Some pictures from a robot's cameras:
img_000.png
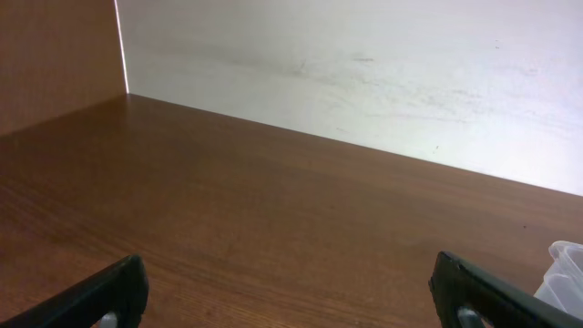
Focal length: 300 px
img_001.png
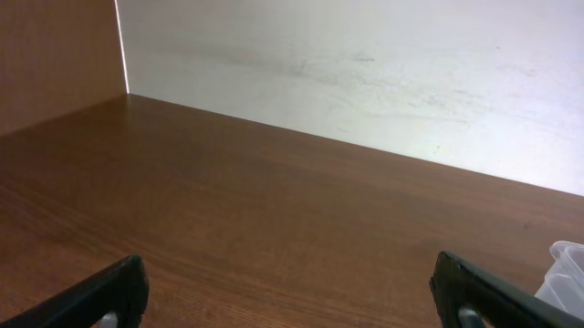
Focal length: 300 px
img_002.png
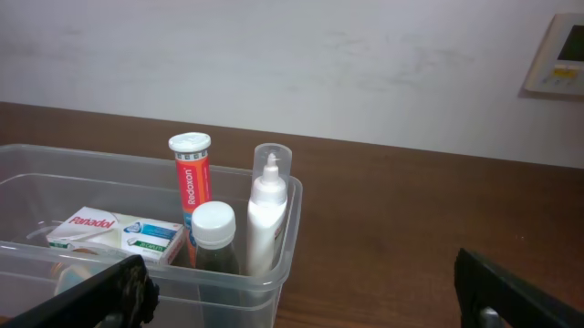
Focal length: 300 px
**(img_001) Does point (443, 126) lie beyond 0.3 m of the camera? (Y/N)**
Y

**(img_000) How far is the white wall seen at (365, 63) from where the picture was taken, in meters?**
0.555 m

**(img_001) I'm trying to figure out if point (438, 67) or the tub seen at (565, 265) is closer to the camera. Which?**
the tub seen at (565, 265)

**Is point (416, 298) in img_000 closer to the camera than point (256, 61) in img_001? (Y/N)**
Y

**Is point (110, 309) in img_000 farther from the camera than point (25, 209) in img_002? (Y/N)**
N

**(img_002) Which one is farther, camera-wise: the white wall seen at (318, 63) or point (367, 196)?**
the white wall seen at (318, 63)

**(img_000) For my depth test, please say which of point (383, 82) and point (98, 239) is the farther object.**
point (383, 82)

